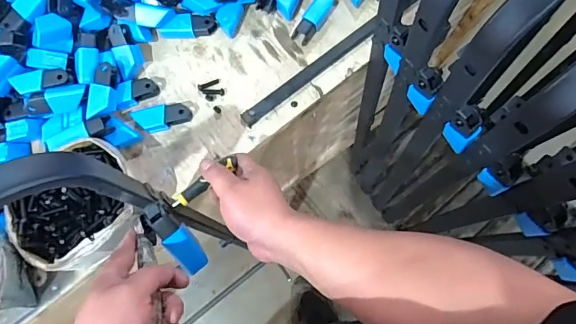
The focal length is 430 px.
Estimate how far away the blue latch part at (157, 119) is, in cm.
64.8
